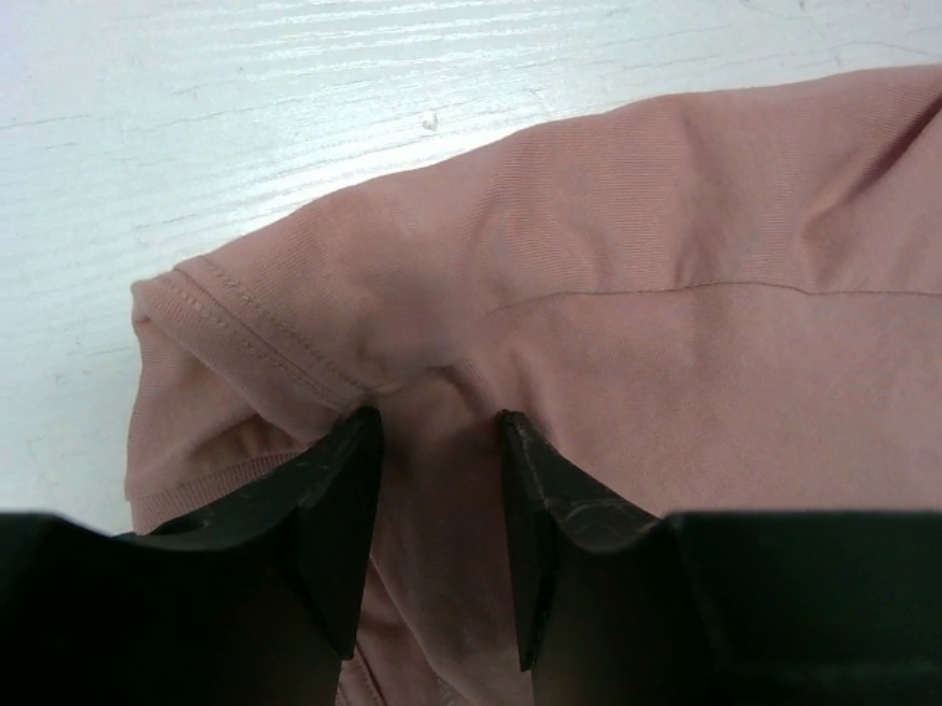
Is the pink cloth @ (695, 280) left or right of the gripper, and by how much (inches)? 2.6 inches to the right.
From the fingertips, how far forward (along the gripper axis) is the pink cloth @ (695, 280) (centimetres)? Roughly 3.0 centimetres.
